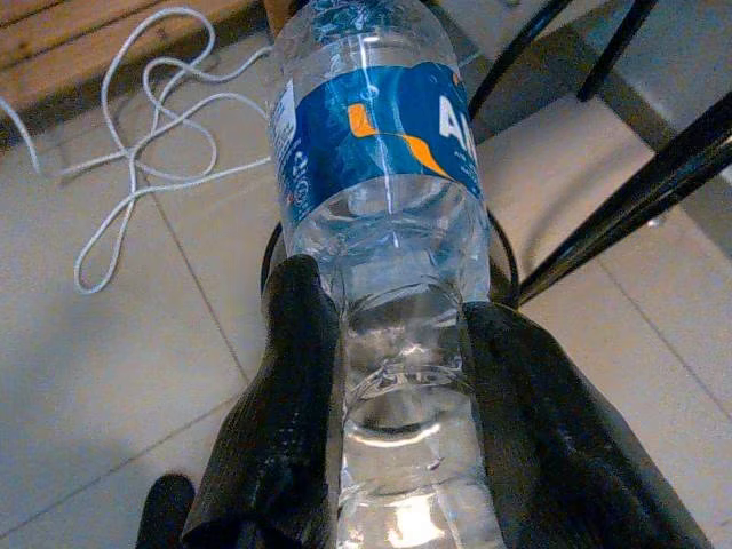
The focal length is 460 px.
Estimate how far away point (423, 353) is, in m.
0.100
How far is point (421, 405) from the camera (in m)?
0.097
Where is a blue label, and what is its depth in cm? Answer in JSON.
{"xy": [378, 120], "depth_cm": 11.1}
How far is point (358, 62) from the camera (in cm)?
11.9
